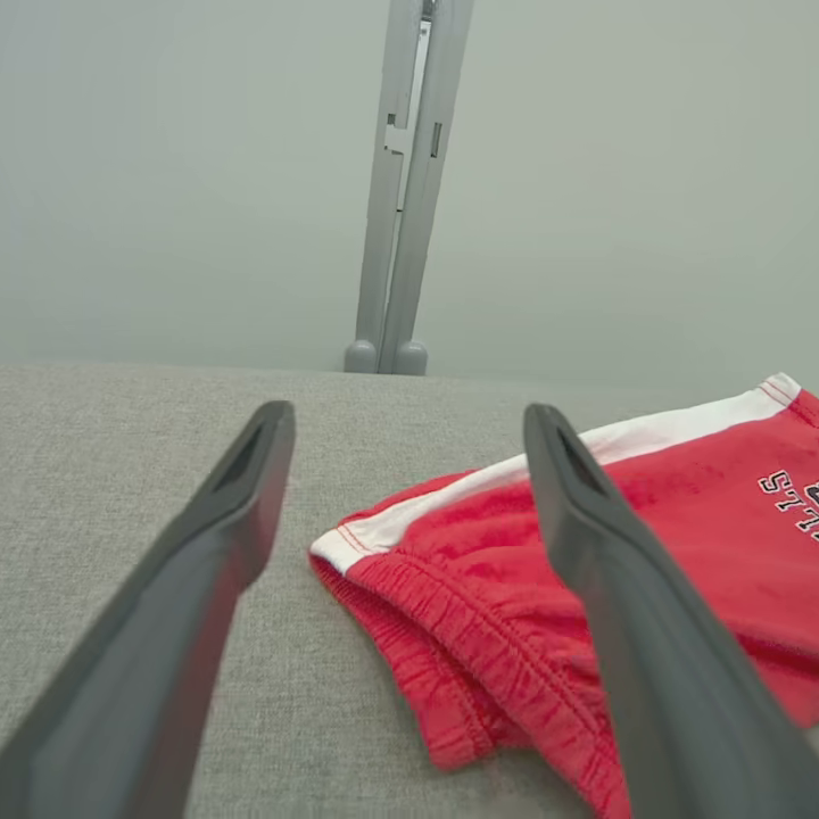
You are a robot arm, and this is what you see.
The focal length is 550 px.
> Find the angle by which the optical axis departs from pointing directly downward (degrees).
58
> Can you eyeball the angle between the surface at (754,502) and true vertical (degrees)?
76
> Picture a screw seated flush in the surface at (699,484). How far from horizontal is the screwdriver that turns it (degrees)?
50
